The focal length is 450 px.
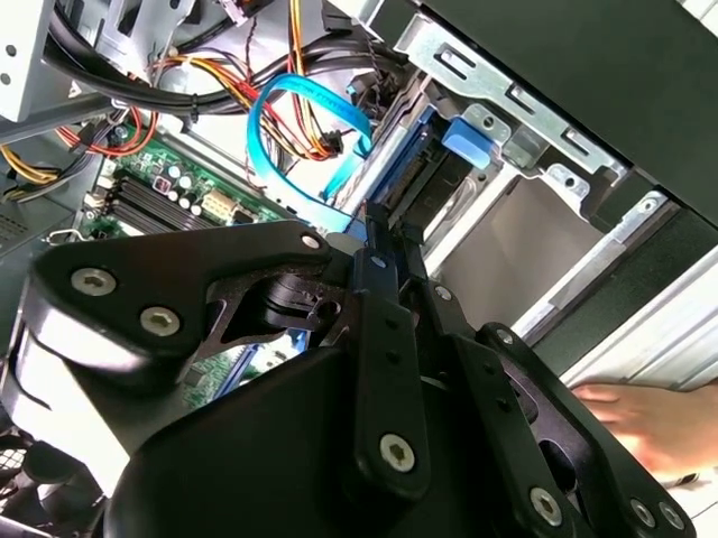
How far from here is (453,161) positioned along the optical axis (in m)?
0.16

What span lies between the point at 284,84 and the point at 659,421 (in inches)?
15.46

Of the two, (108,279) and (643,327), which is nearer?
(108,279)

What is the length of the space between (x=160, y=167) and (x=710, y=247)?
31.2 cm

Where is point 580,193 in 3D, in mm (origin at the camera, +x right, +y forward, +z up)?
(78, 154, 26)

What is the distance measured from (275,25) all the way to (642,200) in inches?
9.11

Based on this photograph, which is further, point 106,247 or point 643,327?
point 643,327

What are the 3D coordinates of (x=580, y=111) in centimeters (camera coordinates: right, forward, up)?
(6.5, 12.8, 4.5)

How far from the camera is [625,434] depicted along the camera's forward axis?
1.170ft

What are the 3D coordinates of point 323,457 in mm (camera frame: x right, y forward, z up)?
(-5, 67, -29)

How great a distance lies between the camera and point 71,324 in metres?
0.06

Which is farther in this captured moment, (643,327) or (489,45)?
(643,327)

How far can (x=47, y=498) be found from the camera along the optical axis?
0.31 meters

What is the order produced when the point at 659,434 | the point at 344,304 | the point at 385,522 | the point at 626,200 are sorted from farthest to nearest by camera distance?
the point at 659,434 → the point at 626,200 → the point at 344,304 → the point at 385,522

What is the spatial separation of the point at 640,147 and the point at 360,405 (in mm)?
120

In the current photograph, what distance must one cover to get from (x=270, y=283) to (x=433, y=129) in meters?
0.09

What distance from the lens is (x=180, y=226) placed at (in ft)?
1.07

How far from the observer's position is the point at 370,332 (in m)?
0.09

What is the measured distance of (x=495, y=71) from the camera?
0.13m

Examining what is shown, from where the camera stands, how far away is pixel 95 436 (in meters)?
0.07

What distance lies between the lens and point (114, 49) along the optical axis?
23.7 cm

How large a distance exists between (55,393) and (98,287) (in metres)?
0.02

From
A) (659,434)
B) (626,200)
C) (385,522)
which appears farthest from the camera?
(659,434)
